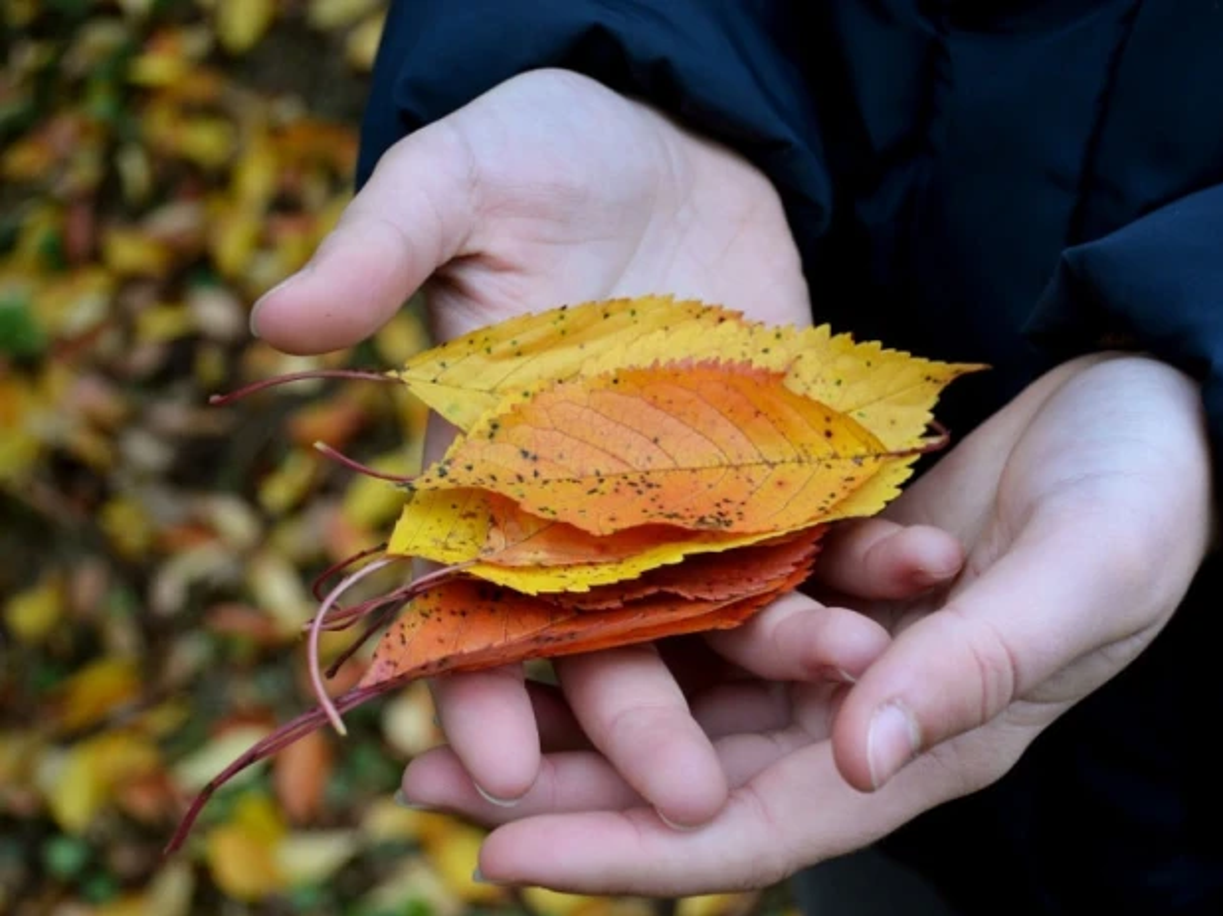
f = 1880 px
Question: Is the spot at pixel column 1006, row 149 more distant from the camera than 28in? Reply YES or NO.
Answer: NO

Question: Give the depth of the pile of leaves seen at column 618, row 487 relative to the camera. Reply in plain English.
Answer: The pile of leaves seen at column 618, row 487 sits about 12.1in away.

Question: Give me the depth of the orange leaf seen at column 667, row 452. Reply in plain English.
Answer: It's 12.3in away.

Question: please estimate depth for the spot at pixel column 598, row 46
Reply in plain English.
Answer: Its depth is about 14.0in.

